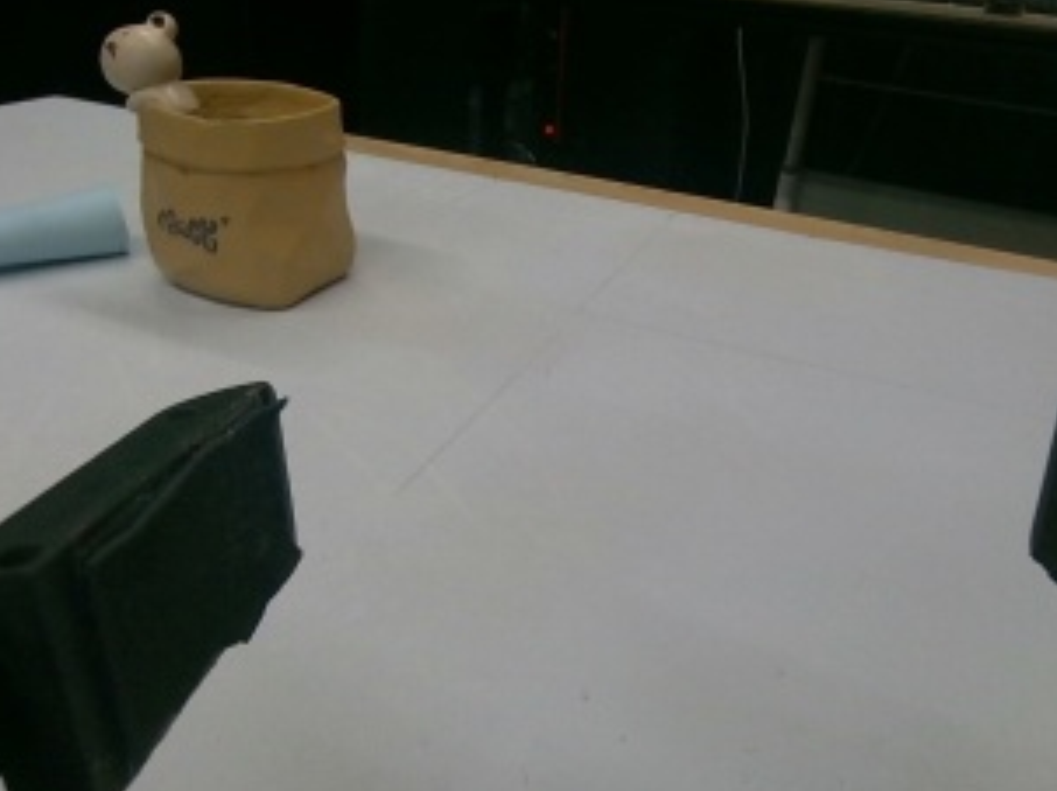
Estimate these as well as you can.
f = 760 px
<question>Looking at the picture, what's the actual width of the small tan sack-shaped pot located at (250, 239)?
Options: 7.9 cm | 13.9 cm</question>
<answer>7.9 cm</answer>
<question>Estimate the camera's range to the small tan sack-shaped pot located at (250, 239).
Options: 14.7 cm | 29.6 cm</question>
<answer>29.6 cm</answer>
